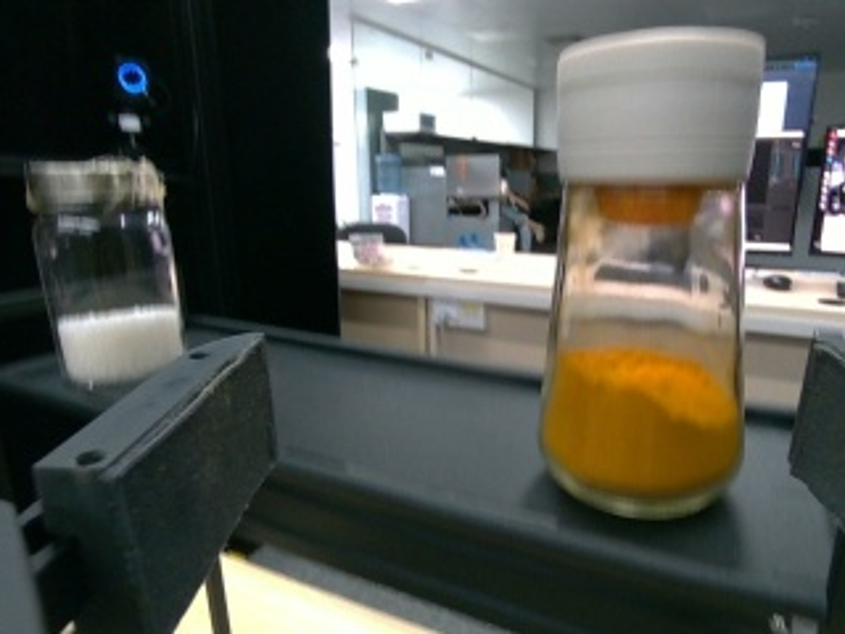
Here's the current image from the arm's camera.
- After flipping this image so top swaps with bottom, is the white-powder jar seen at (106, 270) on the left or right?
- Left.
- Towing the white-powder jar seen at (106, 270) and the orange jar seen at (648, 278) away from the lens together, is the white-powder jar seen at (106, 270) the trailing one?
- No.
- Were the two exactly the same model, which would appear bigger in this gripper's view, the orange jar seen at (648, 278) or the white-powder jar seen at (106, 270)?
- The orange jar.
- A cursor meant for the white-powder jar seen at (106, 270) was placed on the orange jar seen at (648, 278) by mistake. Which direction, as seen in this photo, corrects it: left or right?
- Left.
